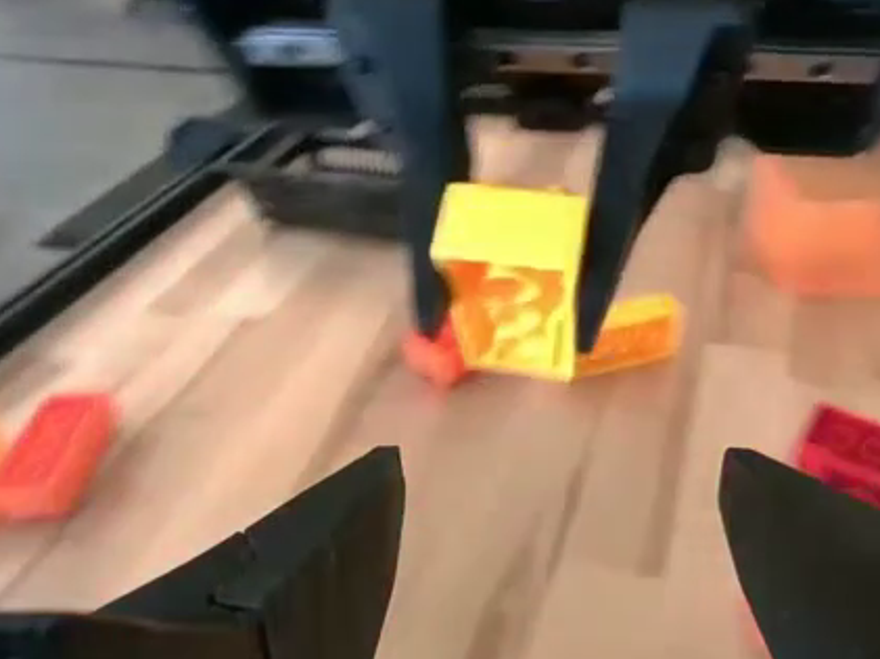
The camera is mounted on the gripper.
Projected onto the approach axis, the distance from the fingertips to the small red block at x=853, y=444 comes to 166 millimeters.
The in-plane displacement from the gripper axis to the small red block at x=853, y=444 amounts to 142 millimeters to the right and 80 millimeters down.
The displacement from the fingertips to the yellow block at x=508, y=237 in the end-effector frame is 9 millimeters to the left, 30 millimeters up and 48 millimeters forward.
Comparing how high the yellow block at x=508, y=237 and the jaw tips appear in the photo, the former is higher.
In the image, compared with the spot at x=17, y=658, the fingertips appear higher.
